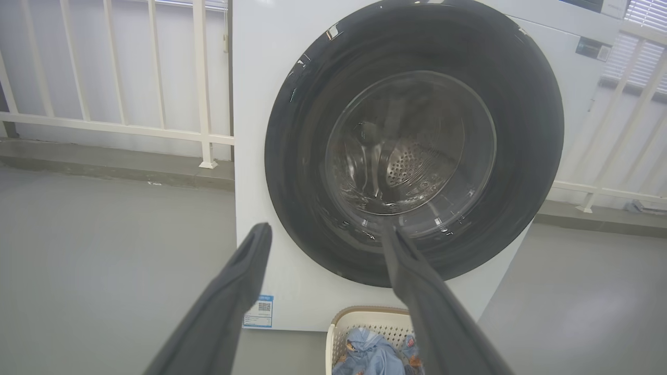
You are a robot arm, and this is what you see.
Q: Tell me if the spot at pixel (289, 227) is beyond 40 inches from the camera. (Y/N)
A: N
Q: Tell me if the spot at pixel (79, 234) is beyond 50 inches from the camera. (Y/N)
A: N
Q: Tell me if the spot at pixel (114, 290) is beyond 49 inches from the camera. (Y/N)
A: N
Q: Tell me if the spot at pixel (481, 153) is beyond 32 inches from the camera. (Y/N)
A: N
